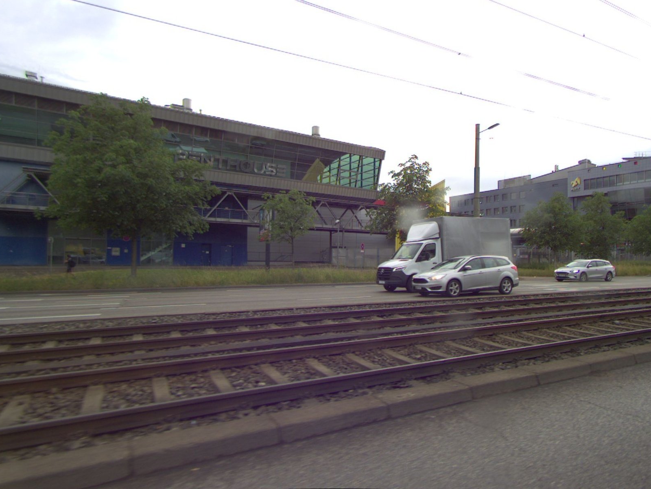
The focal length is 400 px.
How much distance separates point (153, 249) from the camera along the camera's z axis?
4156 cm

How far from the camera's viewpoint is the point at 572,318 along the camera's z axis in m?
8.67

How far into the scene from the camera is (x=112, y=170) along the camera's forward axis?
757 inches

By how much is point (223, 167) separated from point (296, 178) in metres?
8.77

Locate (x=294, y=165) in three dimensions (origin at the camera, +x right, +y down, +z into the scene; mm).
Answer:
(-3718, -9071, 48344)

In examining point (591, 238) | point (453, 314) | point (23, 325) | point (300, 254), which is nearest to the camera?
point (23, 325)

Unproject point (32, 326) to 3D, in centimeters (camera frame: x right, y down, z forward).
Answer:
(-550, 148, 769)

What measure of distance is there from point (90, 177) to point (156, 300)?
11.6 meters

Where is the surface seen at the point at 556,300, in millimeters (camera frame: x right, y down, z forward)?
(6516, 1502, 11074)

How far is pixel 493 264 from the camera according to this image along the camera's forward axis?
15.1 metres

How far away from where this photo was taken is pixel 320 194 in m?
47.4

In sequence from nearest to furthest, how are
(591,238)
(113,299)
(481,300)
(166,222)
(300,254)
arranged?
(481,300) < (113,299) < (166,222) < (591,238) < (300,254)

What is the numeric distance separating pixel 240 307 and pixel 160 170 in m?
14.5

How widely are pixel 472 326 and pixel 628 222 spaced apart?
51.3 metres

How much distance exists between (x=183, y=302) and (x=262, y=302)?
2619mm

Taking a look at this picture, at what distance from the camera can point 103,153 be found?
1913 centimetres

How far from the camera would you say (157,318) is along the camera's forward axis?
854 centimetres

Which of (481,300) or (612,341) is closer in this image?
(612,341)

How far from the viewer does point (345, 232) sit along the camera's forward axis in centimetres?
5716

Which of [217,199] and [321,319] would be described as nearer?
[321,319]

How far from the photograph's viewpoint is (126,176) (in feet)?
65.4

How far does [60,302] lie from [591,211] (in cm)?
4713

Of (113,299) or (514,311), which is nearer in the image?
(514,311)
